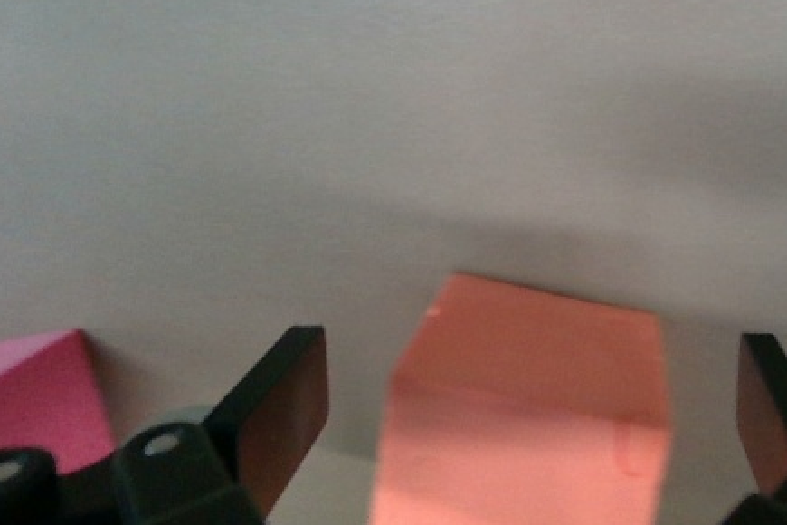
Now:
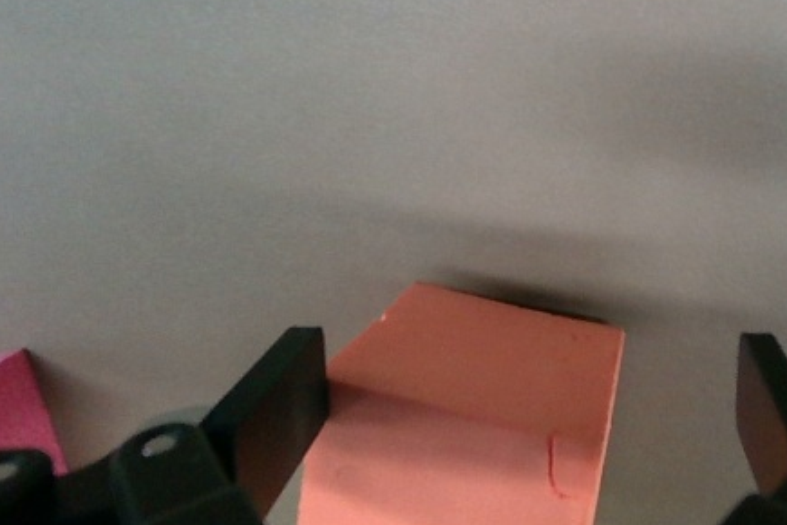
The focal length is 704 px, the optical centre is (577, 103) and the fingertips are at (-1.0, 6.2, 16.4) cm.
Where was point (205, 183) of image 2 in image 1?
[255, 174]
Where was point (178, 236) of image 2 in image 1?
[227, 224]
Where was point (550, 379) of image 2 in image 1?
[597, 365]
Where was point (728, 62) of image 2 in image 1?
[759, 69]
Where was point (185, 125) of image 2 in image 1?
[239, 118]
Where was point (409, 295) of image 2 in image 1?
[452, 284]
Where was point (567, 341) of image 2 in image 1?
[608, 328]
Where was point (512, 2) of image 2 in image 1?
[555, 6]
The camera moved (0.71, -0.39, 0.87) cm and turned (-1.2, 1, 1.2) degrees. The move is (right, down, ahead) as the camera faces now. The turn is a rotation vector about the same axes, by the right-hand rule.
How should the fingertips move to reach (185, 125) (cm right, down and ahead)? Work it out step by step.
Match in image 1: (239, 118)
Lens distortion: small
Without the rotation = (239, 118) rotated by (1.2, -1, -1.2) degrees = (224, 111)
Shift in x = 224 - 185 = 39 px
Pixels from centre = 224 - 577 = -353 px
Depth = (focal length * move right - pixels from centre * move ahead) / shift = (704 * 0.71 - (-353) * 0.87) / 39 = (499.84 - (-307.11)) / 39 = 806.95 / 39 = 20.7 cm
Right of the camera = (x - centre x) * depth / focal length = (185 - 577) * 20.7 / 704 = -11.5 cm
Down from the camera = (y - centre y) * depth / focal length = (125 - 103) * 20.7 / 704 = 0.6 cm
Offset = (right, down, depth) - fingertips = (-11.5, 0.6, 20.7) - (-1.0, 6.2, 16.4) = (-10.5, -5.6, 4.3) cm
Would closing now pinch that exact spot? no
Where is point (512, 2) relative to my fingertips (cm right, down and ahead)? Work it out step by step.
Match in image 1: (555, 6)
Lens distortion: small
Without the rotation = (555, 6) rotated by (1.2, -1, -1.2) degrees = (540, -9)
Shift in x = 540 - 512 = 28 px
Pixels from centre = 540 - 577 = -37 px
Depth = (focal length * move right - pixels from centre * move ahead) / shift = (704 * 0.71 - (-37) * 0.87) / 28 = (499.84 - (-32.19)) / 28 = 532.03 / 28 = 19.0 cm
Right of the camera = (x - centre x) * depth / focal length = (512 - 577) * 19.0 / 704 = -1.8 cm
Down from the camera = (y - centre y) * depth / focal length = (2 - 103) * 19.0 / 704 = -2.7 cm
Offset = (right, down, depth) - fingertips = (-1.8, -2.7, 19.0) - (-1.0, 6.2, 16.4) = (-0.8, -8.9, 2.6) cm
Would closing now pinch that exact spot? no
